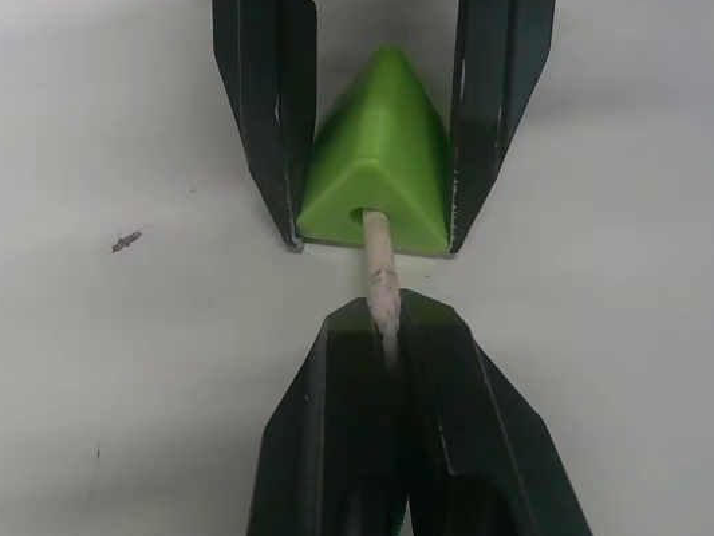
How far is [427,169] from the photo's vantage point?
0.324ft

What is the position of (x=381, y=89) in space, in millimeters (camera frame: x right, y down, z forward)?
(4, -32, 96)

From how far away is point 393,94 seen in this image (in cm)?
9.5

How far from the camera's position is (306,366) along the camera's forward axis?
0.073 m

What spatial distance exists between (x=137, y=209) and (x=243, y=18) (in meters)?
0.050

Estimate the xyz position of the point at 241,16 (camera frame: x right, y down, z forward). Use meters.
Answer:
(-0.021, -0.045, 0.093)

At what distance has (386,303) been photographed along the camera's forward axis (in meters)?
0.089

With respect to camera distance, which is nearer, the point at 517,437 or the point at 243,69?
the point at 517,437

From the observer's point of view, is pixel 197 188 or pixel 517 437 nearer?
pixel 517 437

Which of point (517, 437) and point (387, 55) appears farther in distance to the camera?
point (387, 55)

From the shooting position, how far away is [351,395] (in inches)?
2.51

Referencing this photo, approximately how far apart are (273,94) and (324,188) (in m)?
0.020

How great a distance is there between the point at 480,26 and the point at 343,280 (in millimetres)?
55

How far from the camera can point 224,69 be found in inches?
3.78

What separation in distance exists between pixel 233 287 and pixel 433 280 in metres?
0.042

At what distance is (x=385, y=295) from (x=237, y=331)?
3.4 cm

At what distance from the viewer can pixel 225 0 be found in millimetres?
93

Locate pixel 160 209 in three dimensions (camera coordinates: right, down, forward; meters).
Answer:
(-0.045, -0.013, 0.118)

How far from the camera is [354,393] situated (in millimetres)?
64

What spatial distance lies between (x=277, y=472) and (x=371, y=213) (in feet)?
0.167

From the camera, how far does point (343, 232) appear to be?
0.106 m
